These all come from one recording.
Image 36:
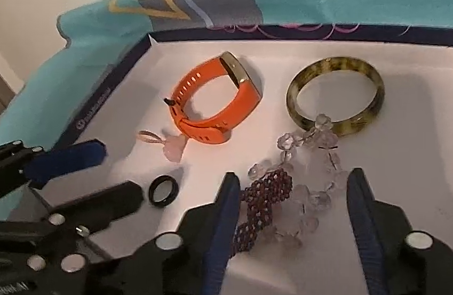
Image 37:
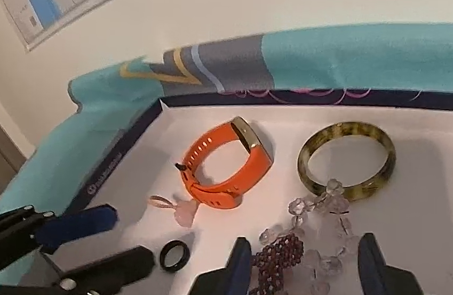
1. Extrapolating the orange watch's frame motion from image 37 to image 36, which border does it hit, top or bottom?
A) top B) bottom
A)
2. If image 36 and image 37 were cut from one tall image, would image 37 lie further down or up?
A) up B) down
A)
